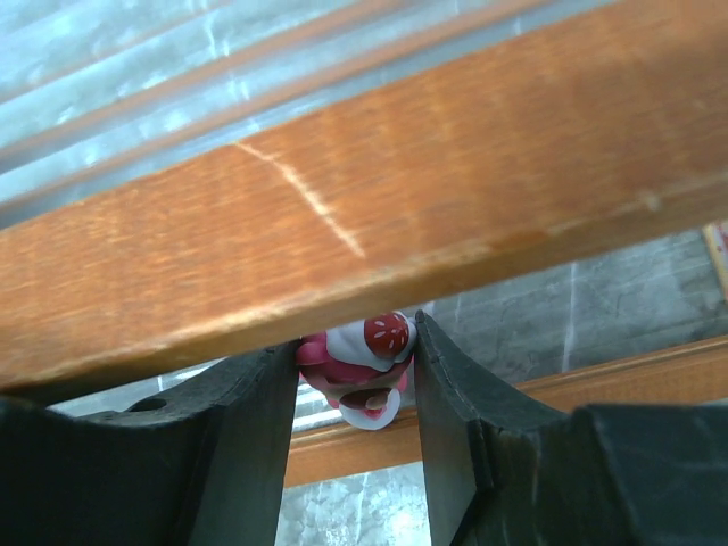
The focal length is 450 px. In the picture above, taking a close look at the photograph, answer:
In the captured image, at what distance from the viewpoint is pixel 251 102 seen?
23.1 centimetres

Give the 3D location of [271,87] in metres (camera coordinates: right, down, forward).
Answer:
(-0.052, -0.095, 0.229)

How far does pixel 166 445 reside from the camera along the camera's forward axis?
40 millimetres

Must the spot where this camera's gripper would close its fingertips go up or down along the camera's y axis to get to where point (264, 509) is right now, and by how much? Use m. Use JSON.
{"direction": "down", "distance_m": 0.017}

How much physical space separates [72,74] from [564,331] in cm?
30.7

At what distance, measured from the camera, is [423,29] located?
21.4 cm

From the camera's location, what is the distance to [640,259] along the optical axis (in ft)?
0.586

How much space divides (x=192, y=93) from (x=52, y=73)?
10.4cm

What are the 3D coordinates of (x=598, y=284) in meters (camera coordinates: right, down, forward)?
(0.092, 0.006, 0.181)

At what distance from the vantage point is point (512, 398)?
0.082m

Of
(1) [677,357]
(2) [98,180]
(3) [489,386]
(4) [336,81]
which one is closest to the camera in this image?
(3) [489,386]

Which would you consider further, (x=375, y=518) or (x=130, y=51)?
(x=130, y=51)

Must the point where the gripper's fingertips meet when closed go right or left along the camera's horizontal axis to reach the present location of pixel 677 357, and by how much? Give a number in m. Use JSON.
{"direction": "right", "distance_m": 0.112}

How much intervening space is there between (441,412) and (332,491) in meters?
0.148

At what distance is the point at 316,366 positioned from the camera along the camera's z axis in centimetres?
11.1

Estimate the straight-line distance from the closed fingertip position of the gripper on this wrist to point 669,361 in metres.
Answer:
0.110

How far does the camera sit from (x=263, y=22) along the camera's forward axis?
23.6 cm

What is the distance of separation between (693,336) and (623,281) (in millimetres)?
32

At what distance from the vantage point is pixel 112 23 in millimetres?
263

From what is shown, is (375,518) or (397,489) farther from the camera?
(375,518)

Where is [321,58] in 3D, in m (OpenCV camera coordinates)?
(-0.026, -0.107, 0.225)

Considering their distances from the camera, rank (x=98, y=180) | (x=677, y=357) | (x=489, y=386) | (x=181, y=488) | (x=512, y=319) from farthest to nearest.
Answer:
1. (x=98, y=180)
2. (x=512, y=319)
3. (x=677, y=357)
4. (x=489, y=386)
5. (x=181, y=488)

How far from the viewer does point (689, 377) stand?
5.85 inches

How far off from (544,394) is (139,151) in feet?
0.773

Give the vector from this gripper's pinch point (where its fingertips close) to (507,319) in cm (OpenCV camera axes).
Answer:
(6.2, 0.2, 3.9)

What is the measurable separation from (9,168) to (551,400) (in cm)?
32.0

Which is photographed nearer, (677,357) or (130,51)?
(677,357)
